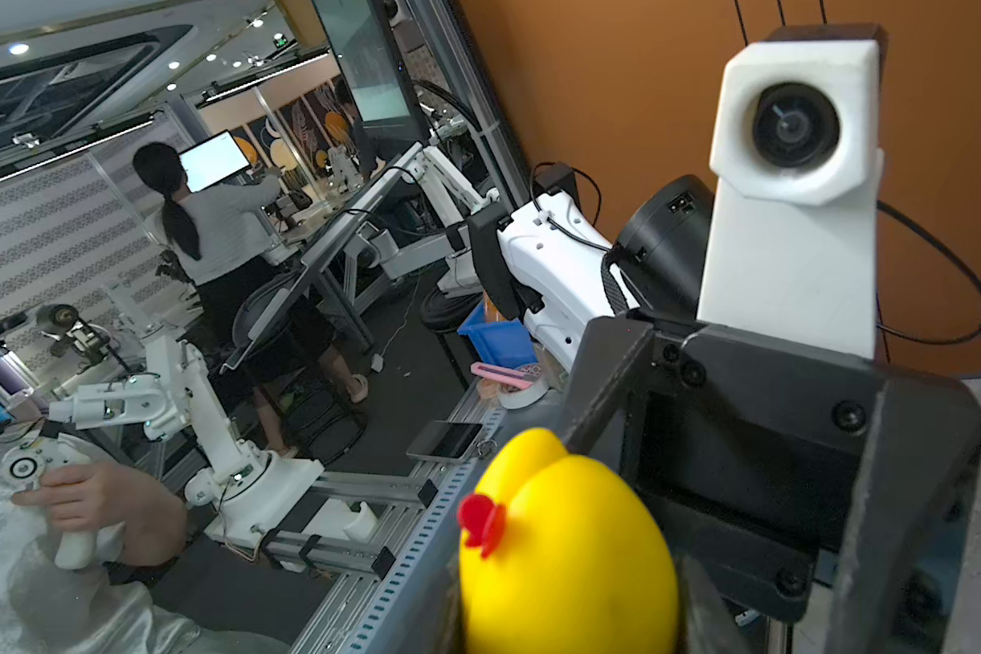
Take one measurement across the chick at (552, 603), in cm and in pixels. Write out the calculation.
True span ≈ 3.3 cm
Edges: (461, 604), (679, 602)
Apparent span = √((679 − 461)² + (604 − 602)²) = 218 px
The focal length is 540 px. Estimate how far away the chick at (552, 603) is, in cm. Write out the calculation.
Distance from the camera = focal length × true span / apparent span = 540 × 3.3 / 218 = 8.2 cm
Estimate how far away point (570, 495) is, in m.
0.082
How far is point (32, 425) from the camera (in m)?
0.841
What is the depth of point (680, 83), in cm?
59.8
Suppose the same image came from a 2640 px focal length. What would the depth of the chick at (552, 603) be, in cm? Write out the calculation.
Distance from the camera = focal length × true span / apparent span = 2640 × 3.3 / 218 = 40.0 cm
